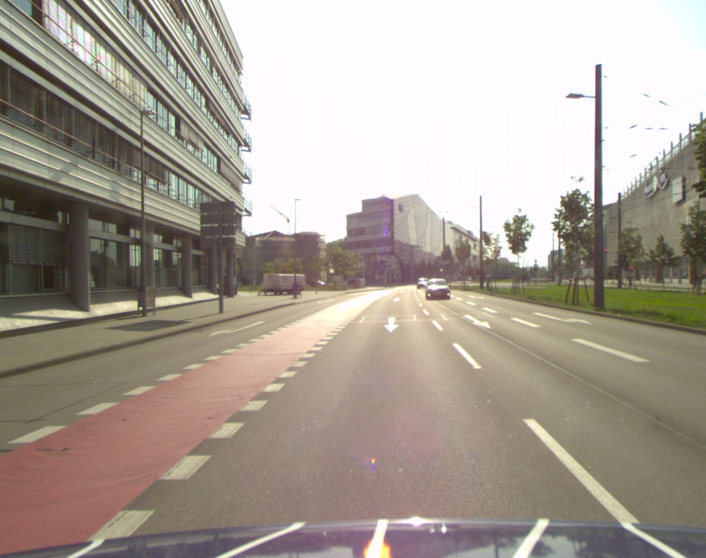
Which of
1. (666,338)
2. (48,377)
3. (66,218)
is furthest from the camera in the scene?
(66,218)

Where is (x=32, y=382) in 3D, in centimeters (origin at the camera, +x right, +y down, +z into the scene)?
(-579, 190, 905)

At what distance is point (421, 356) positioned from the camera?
32.4ft

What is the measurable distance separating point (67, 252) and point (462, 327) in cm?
1429

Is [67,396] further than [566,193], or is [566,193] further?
[566,193]

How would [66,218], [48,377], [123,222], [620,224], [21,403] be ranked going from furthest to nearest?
[620,224]
[123,222]
[66,218]
[48,377]
[21,403]

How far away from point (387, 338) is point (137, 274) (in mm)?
15783

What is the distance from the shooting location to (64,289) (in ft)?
58.6

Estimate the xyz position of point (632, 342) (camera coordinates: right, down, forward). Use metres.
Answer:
(6.48, 1.46, 10.48)

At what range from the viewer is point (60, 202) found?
16898 millimetres

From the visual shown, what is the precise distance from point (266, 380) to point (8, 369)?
5.32 meters

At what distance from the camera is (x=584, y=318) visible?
630 inches

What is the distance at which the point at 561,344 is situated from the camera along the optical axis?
10.5 m

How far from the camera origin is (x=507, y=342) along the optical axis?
11285 mm

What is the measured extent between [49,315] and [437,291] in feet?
76.6

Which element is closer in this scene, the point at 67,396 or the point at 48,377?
the point at 67,396

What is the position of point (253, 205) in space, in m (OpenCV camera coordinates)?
(-9.76, -7.40, 48.74)

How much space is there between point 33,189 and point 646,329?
58.9ft

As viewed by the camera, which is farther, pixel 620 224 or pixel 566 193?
pixel 620 224

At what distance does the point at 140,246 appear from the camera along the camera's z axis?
23615 mm

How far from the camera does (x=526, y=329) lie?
44.8 feet

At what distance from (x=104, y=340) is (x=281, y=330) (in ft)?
17.3

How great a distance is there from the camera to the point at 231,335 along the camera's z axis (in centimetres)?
1562
